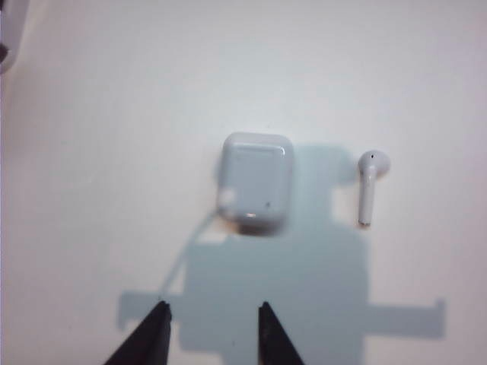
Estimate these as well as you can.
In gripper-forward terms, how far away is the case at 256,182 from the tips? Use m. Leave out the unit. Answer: 0.111
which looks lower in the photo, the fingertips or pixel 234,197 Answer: the fingertips
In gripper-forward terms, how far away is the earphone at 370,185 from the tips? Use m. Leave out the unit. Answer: 0.115
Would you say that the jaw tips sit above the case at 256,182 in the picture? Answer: no
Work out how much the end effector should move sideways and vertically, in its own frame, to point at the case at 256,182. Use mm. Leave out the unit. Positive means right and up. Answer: [+11, -25]
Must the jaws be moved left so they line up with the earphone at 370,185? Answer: no
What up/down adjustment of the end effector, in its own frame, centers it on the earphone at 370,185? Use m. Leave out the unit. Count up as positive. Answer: -0.029
